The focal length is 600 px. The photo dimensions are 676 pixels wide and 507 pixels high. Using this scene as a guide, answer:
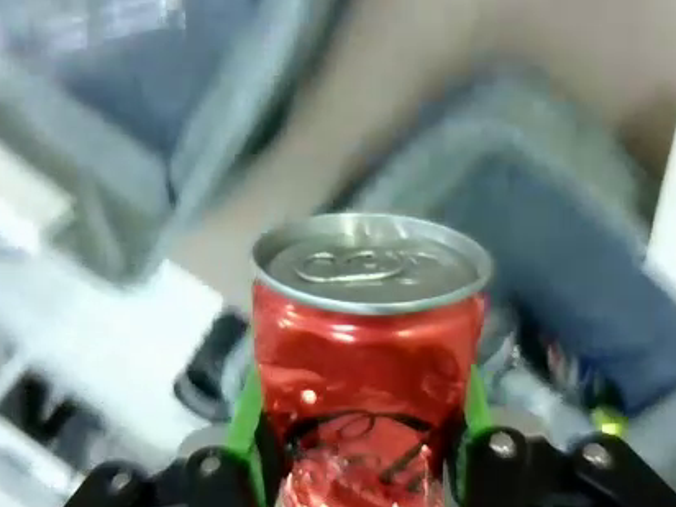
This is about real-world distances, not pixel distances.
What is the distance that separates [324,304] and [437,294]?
22 millimetres

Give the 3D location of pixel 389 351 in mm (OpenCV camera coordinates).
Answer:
(10, 18, 111)

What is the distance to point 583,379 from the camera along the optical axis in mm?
321

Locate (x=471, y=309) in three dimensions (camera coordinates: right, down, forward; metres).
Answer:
(0.027, 0.011, 0.118)

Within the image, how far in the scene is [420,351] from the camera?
0.367 feet

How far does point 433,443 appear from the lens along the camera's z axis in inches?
4.64

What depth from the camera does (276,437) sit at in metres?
0.119

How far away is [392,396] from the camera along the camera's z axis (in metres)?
0.114

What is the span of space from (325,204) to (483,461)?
0.745 ft

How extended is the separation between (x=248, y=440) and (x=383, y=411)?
0.027 metres

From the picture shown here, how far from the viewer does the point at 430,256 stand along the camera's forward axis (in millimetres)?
135

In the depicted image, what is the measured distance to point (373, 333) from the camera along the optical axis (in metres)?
0.110

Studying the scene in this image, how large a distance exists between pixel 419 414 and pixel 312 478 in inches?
1.02

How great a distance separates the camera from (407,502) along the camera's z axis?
118mm

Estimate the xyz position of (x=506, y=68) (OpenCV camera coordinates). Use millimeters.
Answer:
(72, -79, 240)

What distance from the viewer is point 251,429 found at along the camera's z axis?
0.113 m

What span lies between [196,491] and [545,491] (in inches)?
2.48

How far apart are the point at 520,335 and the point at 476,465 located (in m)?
0.225
